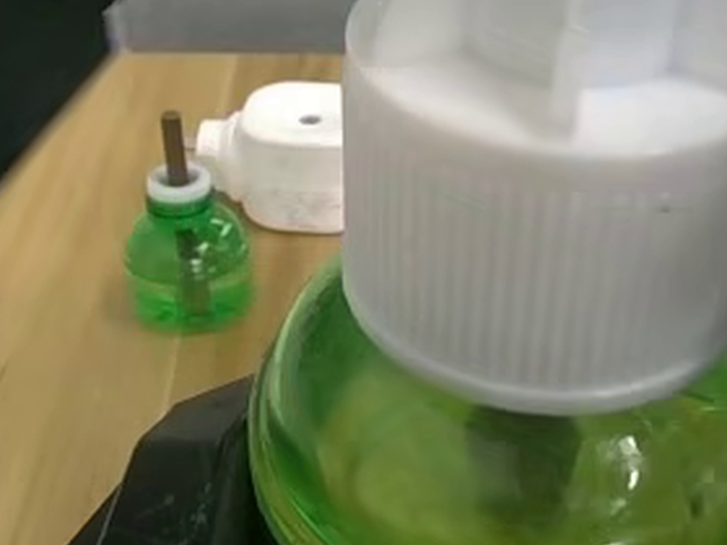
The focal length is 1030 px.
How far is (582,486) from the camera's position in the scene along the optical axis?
0.201 feet

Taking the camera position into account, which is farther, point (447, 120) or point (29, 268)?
point (29, 268)

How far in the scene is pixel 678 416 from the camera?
0.062 m

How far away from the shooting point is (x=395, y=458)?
64 millimetres

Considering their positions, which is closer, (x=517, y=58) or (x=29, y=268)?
(x=517, y=58)

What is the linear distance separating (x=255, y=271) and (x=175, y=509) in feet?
1.123

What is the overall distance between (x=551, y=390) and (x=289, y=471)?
0.068ft

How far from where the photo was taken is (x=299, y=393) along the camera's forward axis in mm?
71

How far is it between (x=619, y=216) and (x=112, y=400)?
1.076ft

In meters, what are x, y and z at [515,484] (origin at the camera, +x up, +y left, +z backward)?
(-0.013, -0.009, -0.061)

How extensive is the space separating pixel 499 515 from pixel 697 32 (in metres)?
0.030

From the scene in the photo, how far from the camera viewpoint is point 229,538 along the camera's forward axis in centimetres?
6.7

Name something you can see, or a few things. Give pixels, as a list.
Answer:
- white mosquito repellent heater [289, 157]

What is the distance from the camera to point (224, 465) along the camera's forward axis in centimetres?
7.0

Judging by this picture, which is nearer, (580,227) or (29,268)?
(580,227)

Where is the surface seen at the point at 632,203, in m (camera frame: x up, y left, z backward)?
(0.004, -0.014, -0.053)

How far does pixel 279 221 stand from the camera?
424mm

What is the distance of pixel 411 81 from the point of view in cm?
5.7
